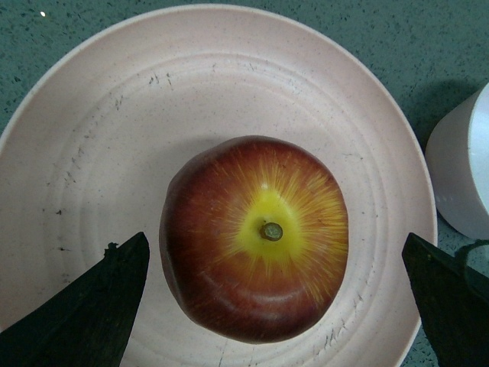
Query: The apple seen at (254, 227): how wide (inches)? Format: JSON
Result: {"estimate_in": 2.5}
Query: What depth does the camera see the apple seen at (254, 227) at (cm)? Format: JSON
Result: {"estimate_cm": 10.0}
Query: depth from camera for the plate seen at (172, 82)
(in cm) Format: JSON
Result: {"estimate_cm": 16.9}
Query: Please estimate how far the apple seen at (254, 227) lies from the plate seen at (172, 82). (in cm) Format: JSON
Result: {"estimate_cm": 10.9}
